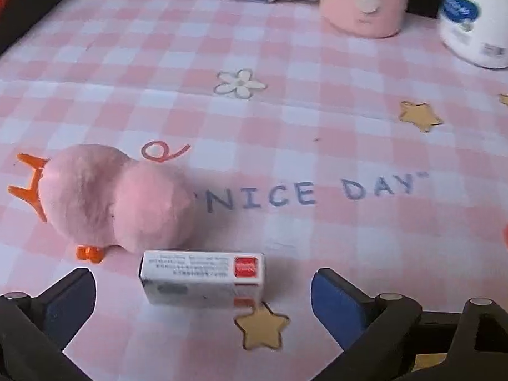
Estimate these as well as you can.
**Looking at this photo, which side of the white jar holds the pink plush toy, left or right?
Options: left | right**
left

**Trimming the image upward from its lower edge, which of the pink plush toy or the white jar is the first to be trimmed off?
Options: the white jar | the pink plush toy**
the pink plush toy

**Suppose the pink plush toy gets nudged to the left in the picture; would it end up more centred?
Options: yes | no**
no

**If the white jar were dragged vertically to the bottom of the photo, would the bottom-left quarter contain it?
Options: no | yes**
no

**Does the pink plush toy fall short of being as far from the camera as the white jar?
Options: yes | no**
yes

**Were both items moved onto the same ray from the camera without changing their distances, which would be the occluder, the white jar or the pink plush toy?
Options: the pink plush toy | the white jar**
the pink plush toy

